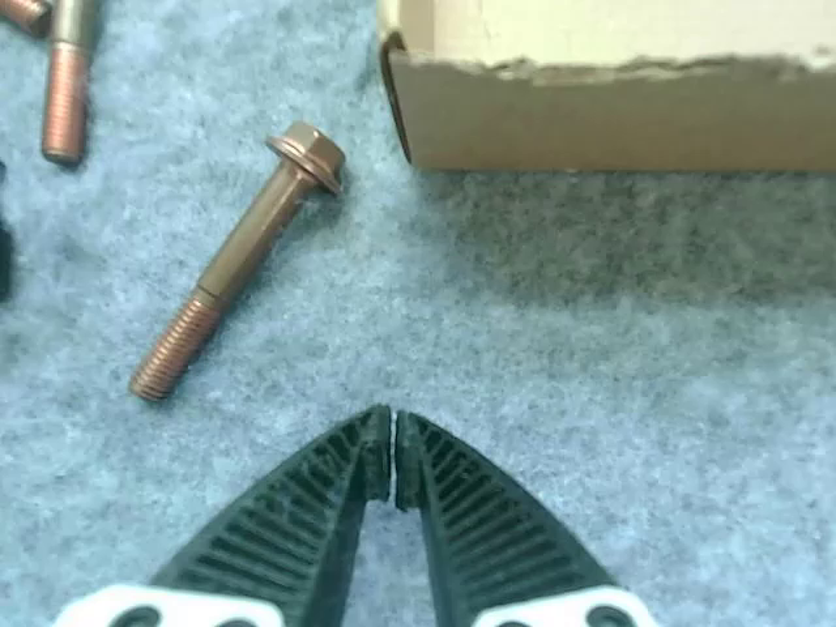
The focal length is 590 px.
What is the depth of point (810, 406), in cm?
13.4
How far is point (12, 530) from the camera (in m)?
0.14
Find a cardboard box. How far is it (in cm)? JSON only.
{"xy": [500, 84], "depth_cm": 9.8}
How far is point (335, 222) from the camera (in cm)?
14.6
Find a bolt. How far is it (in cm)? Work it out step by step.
Position in the image: (311, 162)
Edges: (194, 357), (321, 133)
Size in the image = sqrt((321 - 194)^2 + (357 - 133)^2) = 257 px
True size ≈ 6.1 cm
Distance from the camera = focal length * true size / size in the image = 590 * 6.1 / 257 = 14.0 cm
